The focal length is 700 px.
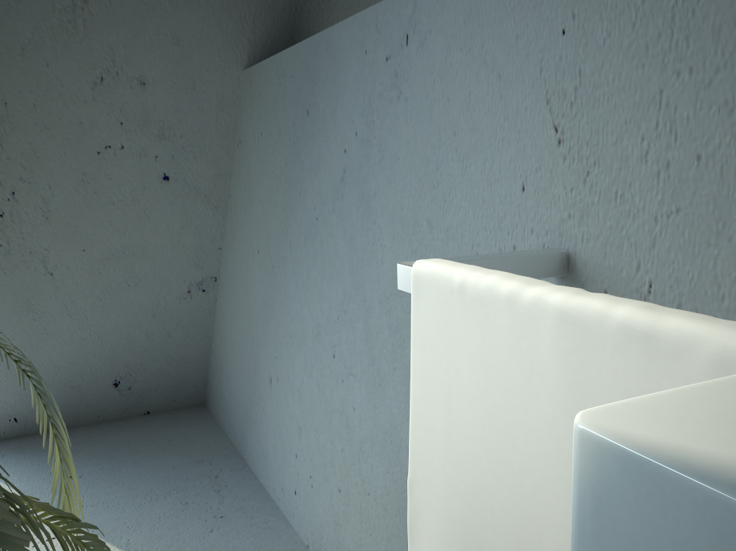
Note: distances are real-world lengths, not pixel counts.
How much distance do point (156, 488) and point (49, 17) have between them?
1.36m

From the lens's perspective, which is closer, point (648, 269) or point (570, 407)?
point (570, 407)

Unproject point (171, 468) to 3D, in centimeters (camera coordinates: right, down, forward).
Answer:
(-65, 63, 231)

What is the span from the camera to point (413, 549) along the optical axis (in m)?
0.75

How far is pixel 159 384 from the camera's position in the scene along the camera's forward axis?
2.73 metres

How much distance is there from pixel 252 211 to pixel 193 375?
1.04m

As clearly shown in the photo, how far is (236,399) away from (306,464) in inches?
27.7

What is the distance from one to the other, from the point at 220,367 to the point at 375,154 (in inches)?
61.4

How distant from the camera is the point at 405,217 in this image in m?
1.14

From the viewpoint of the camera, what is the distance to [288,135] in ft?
5.34

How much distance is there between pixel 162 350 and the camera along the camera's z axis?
2.59 m

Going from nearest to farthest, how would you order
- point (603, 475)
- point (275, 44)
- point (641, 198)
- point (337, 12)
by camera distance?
point (603, 475)
point (641, 198)
point (337, 12)
point (275, 44)

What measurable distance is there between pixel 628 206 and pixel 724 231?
11cm

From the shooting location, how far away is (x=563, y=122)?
777 mm

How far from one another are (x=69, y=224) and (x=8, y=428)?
38.8 inches

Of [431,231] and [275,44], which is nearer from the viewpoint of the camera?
[431,231]

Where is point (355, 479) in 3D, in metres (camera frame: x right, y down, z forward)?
(-0.03, 0.42, 1.45)

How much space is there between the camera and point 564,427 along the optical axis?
1.65ft

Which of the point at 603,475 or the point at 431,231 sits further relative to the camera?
the point at 431,231

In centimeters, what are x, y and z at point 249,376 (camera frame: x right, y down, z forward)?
(-37, 32, 219)

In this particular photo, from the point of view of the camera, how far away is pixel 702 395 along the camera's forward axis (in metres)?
0.22

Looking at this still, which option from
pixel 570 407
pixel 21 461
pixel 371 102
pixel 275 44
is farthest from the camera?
pixel 21 461

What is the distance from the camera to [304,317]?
1.65 metres
